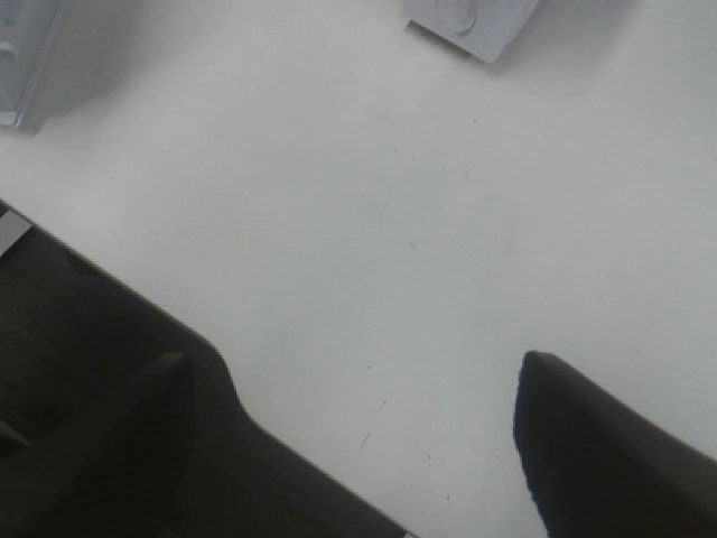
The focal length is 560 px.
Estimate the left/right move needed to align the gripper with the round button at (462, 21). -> 9 cm right
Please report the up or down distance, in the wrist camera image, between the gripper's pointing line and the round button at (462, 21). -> 8 cm up
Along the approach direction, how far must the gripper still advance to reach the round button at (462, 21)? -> approx. 39 cm
